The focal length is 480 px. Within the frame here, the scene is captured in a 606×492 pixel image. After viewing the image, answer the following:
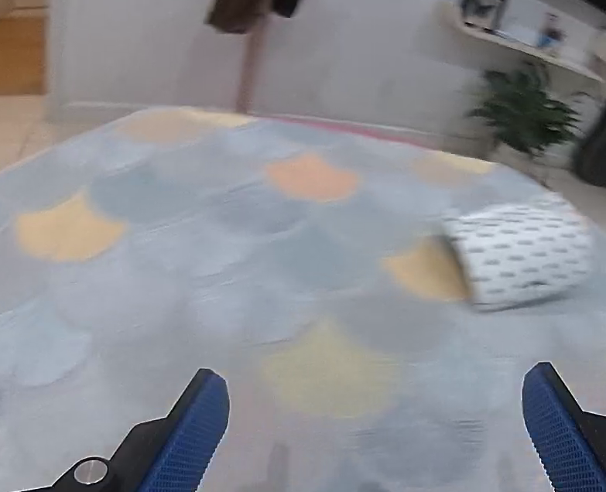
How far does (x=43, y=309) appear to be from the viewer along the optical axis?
7.36 inches

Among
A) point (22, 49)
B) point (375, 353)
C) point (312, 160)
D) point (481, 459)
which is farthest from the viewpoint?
point (22, 49)

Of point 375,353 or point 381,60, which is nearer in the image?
point 375,353

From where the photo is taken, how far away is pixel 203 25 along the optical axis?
1.465 m

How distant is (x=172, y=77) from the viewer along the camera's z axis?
5.176 ft

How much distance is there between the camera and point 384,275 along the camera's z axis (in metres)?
0.245

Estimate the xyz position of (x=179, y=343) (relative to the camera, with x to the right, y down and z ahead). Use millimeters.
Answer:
(-52, 40, 192)

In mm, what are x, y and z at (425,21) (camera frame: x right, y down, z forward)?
(437, -855, 1618)

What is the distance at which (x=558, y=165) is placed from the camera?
226.6 centimetres

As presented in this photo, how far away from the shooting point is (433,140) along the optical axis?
6.562 ft

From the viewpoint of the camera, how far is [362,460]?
0.170m

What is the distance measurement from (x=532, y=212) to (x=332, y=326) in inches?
5.45

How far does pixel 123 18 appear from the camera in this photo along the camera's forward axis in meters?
1.391

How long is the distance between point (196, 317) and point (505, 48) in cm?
197.1

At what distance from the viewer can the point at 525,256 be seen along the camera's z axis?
0.778 ft

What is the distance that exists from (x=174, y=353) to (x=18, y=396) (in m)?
0.070

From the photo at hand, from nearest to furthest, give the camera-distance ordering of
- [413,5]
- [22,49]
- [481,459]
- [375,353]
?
[481,459]
[375,353]
[413,5]
[22,49]

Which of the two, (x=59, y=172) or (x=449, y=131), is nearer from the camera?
(x=59, y=172)

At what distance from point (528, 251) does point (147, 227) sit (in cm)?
20.1

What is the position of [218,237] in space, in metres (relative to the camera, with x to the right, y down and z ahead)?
(-0.043, -0.004, 0.240)

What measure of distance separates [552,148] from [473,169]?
7.251 feet

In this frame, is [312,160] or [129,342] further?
[312,160]

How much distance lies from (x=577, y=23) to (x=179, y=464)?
7.522 ft
